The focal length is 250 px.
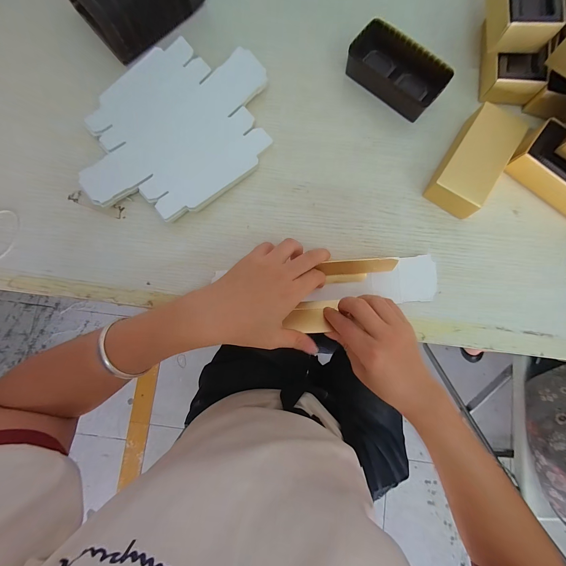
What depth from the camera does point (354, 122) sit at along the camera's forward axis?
0.314 meters

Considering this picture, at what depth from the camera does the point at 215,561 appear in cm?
15.6

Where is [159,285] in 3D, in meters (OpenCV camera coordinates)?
(-0.143, 0.003, 0.294)

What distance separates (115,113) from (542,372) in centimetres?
86.6

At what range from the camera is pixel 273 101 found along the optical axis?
12.22 inches

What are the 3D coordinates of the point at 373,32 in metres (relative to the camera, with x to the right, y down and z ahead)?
(0.108, -0.297, 0.301)

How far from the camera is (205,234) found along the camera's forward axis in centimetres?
29.9

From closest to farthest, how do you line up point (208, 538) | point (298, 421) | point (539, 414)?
point (208, 538) < point (298, 421) < point (539, 414)

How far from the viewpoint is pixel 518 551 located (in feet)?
0.759

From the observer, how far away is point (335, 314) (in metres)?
0.266

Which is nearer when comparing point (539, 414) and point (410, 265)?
point (410, 265)

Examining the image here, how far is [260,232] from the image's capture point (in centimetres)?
30.0

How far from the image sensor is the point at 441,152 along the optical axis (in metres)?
0.306

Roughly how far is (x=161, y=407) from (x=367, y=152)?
1082mm

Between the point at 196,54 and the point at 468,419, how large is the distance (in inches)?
38.57

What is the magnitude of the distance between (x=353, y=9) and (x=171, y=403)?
1.162 meters

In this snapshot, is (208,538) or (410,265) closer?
(208,538)

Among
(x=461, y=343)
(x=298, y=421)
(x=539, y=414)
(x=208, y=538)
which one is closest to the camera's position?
(x=208, y=538)

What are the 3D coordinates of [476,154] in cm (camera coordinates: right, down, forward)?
(20.8, -13.8, 27.2)

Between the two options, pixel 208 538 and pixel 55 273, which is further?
pixel 55 273

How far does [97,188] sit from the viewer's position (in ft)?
0.941

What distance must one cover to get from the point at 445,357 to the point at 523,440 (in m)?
0.441

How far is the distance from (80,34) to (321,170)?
1.226ft
